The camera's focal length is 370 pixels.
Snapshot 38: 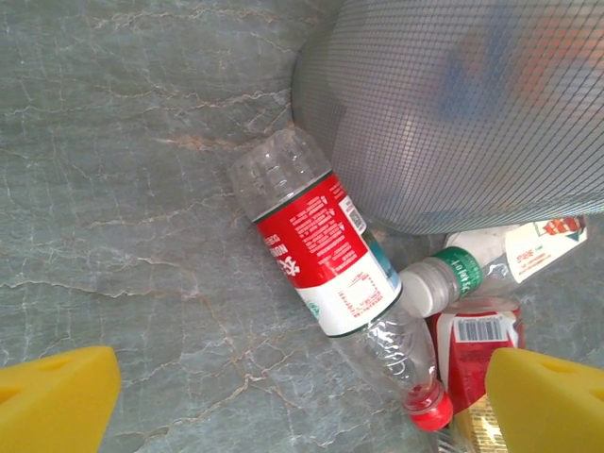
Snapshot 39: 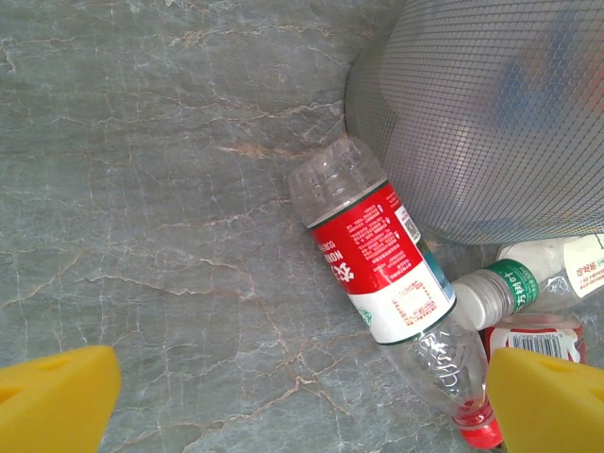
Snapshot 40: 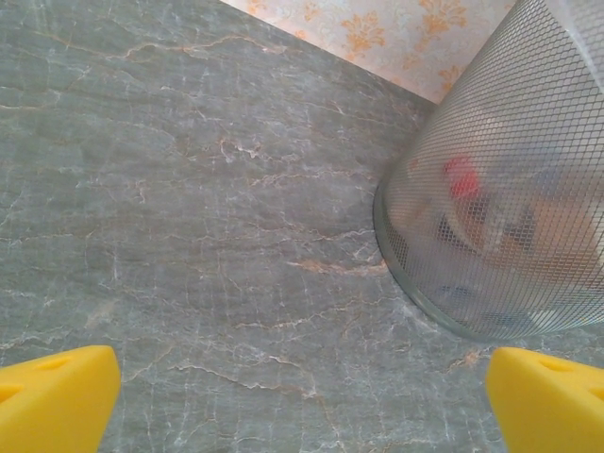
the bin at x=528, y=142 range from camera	233 mm
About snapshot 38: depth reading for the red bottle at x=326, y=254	221 mm
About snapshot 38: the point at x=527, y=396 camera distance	79 mm
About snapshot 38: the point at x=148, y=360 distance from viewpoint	218 mm
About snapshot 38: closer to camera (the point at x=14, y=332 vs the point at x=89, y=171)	the point at x=14, y=332
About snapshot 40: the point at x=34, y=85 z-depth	314 mm
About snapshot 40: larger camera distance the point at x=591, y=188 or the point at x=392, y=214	the point at x=392, y=214
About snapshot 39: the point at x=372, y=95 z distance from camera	272 mm
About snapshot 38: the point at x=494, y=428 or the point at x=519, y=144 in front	the point at x=519, y=144
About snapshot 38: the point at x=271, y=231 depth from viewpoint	224 mm
